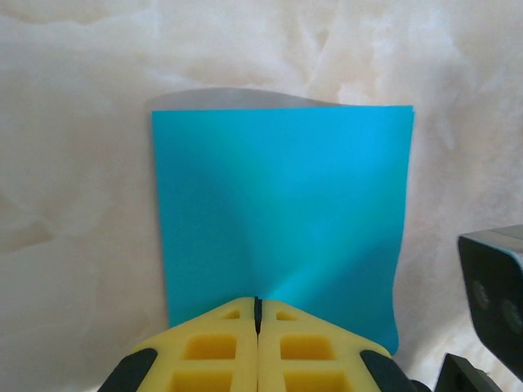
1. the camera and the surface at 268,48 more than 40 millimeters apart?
Yes
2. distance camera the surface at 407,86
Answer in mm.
It's about 116 millimeters away.
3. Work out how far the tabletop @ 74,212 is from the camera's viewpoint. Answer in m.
Around 0.071 meters.
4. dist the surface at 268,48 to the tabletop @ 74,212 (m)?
It's about 0.063 meters.
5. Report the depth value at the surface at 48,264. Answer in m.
Roughly 0.071 meters.
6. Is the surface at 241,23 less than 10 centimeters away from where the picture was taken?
Yes
